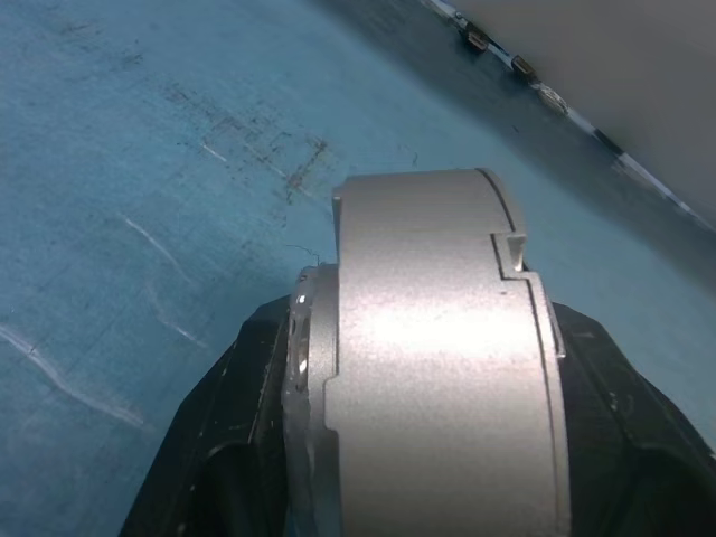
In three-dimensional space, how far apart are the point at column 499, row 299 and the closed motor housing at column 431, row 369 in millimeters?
The distance is about 16 millimetres.

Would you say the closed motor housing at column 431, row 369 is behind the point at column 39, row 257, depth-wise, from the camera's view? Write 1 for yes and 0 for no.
0

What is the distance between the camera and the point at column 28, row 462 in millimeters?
84 millimetres from the camera.

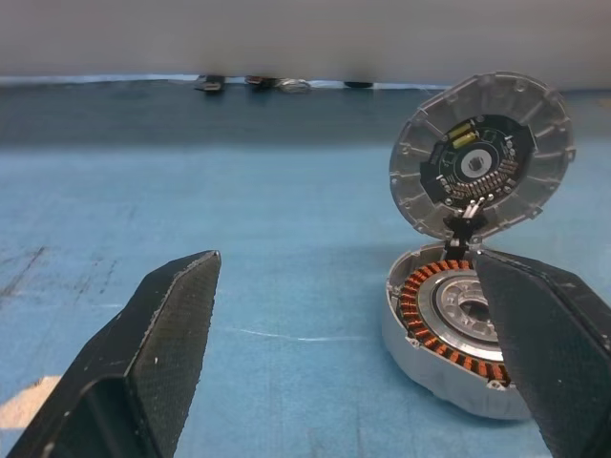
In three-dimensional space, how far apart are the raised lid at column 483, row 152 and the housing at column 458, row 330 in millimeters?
The distance is about 95 millimetres.

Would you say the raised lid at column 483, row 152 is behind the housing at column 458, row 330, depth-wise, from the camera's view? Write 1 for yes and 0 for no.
1

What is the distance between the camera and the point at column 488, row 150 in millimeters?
200 millimetres from the camera.

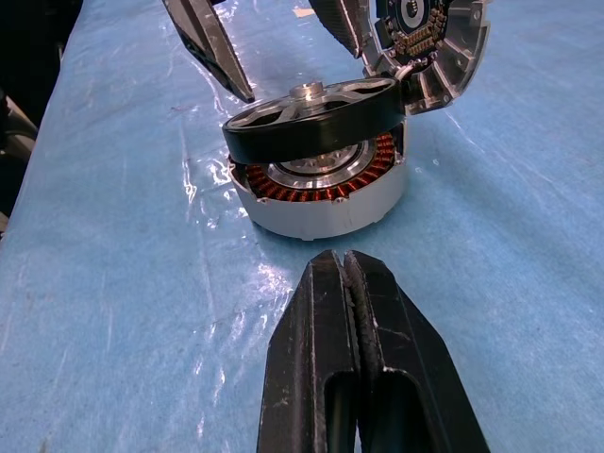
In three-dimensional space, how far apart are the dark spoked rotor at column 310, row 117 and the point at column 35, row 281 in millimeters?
The distance is about 171 millimetres.

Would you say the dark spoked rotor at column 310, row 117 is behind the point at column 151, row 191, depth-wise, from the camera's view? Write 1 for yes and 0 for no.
0

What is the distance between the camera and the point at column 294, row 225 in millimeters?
172 millimetres from the camera.

